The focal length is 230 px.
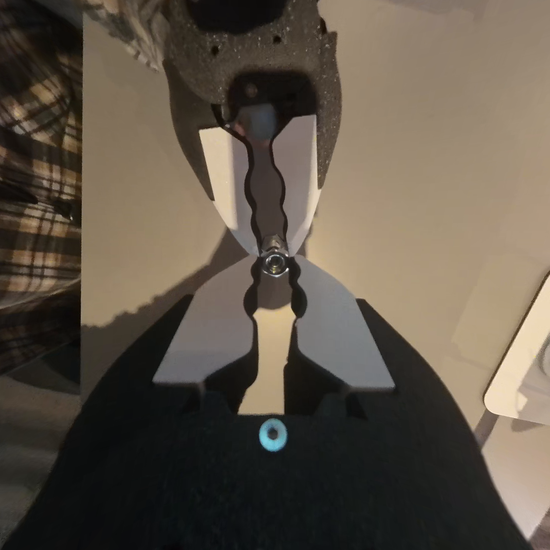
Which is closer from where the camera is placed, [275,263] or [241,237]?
[275,263]

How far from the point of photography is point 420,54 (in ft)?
0.769

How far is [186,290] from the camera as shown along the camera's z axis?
0.293 metres

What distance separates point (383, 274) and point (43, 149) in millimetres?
416

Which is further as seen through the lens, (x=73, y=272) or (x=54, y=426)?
(x=54, y=426)

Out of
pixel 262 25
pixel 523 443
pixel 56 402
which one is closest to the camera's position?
pixel 262 25

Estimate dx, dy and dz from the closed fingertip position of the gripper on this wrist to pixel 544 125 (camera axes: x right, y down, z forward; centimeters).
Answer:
(29.0, -15.2, 10.6)

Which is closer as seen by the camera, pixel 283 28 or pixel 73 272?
pixel 283 28

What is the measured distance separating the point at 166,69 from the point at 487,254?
1.198 ft

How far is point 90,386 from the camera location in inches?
12.80

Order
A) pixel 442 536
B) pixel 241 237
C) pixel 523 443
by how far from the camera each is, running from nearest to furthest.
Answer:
1. pixel 442 536
2. pixel 241 237
3. pixel 523 443

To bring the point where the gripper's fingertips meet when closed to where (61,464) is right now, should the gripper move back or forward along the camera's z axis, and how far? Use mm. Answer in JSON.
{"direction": "back", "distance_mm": 96}

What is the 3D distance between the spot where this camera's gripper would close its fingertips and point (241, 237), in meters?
0.037

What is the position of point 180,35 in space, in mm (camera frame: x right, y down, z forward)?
(-45, -114, 110)

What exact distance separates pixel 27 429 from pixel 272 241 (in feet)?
6.222

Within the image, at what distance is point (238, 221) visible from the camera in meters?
0.158

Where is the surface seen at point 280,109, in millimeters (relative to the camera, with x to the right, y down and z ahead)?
(3, -91, 127)

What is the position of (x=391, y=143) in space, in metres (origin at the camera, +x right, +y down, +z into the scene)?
(0.128, -0.145, 0.254)

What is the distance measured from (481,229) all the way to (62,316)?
0.599 metres

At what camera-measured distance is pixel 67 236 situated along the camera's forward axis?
0.979 feet

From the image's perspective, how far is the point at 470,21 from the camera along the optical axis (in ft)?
0.748

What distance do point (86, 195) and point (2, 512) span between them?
2.324 meters

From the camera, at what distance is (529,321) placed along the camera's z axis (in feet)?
0.977

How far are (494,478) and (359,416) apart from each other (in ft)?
1.734

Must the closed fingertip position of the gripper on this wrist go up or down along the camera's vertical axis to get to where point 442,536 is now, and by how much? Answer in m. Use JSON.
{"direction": "down", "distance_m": 0.052}

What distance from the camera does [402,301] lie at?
0.296 m

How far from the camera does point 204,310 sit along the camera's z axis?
87 millimetres
